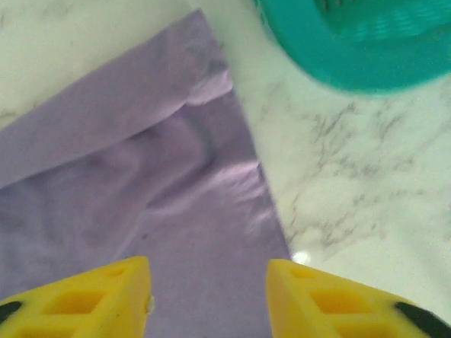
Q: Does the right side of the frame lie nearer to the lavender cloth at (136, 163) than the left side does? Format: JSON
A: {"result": "no"}
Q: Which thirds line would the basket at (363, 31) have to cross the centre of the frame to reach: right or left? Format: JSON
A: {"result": "left"}
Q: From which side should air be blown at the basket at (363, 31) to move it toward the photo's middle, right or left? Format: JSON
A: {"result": "right"}
